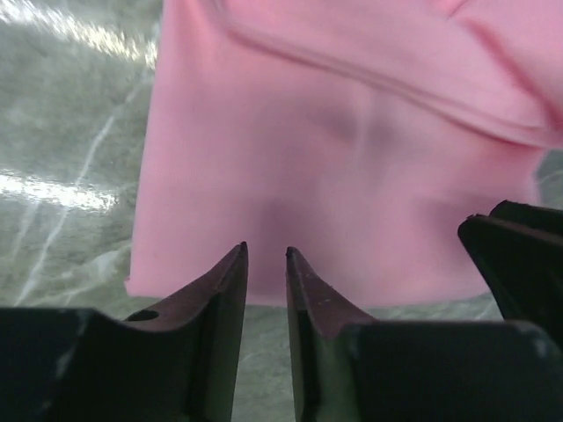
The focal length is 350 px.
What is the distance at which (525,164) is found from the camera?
0.208 m

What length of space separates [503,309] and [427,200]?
8.4cm

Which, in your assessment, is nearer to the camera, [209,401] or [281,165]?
[209,401]

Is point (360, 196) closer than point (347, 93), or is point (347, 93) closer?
point (347, 93)

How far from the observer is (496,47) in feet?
0.537

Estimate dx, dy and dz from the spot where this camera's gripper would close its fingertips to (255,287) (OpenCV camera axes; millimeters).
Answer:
(-8, 24, 44)

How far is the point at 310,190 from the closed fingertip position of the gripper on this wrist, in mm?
52

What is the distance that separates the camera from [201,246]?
0.179 metres

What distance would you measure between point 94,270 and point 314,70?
5.87 inches

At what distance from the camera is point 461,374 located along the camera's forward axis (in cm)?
3.1

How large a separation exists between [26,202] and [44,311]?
156 mm

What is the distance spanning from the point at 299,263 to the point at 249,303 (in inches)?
3.35

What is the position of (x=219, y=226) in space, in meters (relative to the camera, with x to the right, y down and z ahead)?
(-0.031, 0.007, 0.178)

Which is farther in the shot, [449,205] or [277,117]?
[449,205]

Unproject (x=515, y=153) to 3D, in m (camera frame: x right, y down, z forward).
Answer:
(0.141, -0.036, 0.204)

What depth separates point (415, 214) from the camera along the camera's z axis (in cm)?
20.6

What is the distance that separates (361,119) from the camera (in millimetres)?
176

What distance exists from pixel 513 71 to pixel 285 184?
0.127 meters

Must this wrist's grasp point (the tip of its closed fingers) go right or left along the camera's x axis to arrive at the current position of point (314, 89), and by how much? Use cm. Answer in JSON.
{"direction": "right", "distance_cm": 2.3}

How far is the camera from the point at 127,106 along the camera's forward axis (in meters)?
0.157

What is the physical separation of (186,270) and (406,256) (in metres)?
0.131

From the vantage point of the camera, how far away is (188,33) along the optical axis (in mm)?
149

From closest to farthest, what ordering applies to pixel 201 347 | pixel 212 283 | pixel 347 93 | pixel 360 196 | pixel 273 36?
pixel 201 347, pixel 212 283, pixel 273 36, pixel 347 93, pixel 360 196

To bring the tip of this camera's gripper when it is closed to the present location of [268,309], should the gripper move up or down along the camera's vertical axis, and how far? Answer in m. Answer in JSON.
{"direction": "down", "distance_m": 0.042}

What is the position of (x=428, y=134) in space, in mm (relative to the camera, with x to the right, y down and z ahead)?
(81, -43, 188)

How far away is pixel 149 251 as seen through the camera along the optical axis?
0.556 ft

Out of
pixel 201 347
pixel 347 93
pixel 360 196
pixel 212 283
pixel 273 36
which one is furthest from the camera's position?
pixel 360 196
